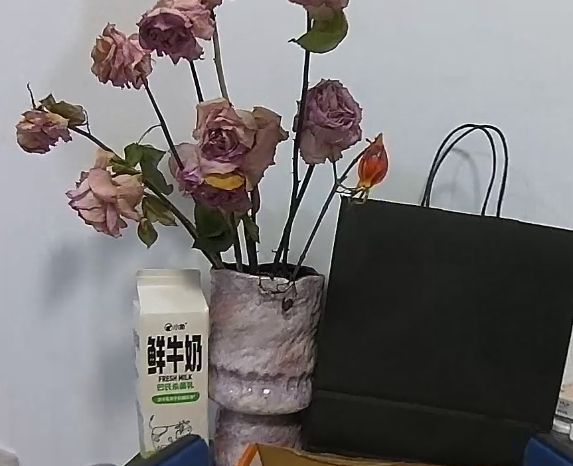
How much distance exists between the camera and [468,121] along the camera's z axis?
1.834 ft

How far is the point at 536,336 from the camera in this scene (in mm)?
428

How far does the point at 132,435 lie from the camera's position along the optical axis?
68.1 centimetres

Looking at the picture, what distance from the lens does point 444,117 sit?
56.6 centimetres

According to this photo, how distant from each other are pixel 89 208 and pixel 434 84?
41.1 centimetres

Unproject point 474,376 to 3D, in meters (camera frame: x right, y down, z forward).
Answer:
(0.185, 0.140, 0.450)

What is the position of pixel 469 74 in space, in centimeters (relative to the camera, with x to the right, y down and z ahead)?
(21.4, -20.1, 55.7)

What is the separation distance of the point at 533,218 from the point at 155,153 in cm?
43.7

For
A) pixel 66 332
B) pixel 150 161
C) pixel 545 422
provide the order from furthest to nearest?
pixel 66 332 > pixel 150 161 > pixel 545 422

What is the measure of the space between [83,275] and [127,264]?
8.1 centimetres

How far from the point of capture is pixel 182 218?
508 mm

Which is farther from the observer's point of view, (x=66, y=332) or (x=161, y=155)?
(x=66, y=332)

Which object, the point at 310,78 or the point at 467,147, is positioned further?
the point at 310,78

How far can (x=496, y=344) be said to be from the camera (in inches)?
17.47

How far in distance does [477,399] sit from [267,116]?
33.7 centimetres

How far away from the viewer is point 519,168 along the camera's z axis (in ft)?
1.78

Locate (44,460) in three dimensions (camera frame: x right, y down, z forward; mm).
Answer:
(-444, 371, 734)

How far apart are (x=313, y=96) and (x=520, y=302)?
27.3 cm

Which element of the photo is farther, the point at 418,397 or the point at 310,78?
the point at 310,78

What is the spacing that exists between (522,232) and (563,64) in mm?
259

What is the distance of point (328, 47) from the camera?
342 millimetres

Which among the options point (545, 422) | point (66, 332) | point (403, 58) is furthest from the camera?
point (66, 332)

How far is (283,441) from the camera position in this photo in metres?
0.51
